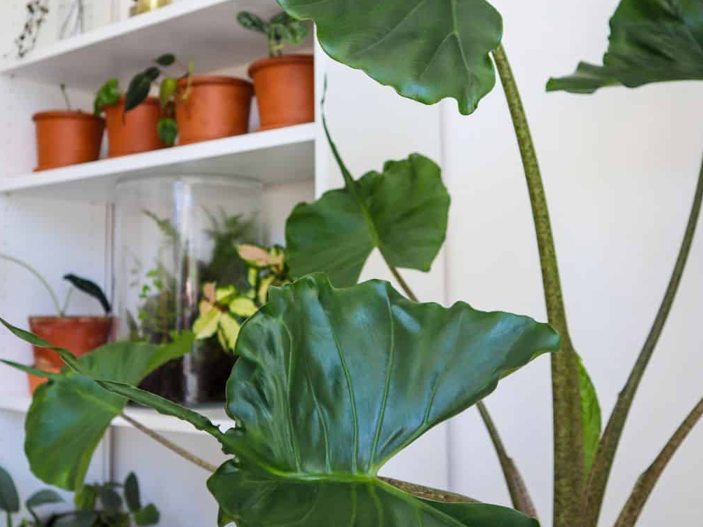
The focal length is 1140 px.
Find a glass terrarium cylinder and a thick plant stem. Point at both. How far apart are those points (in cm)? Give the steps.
Glass terrarium cylinder: at (180, 269), depth ≈ 150.7 cm
Thick plant stem: at (557, 318), depth ≈ 98.1 cm
Offset across the image ≈ 40.6 cm
Depth offset = 150.7 - 98.1 = 52.6 cm
Straight-line distance = √(offset across the image² + depth offset²) = √(40.6² + 52.6²) = 66.4 cm
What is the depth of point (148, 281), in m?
1.530
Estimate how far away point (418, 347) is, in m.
0.850
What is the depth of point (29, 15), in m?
1.710
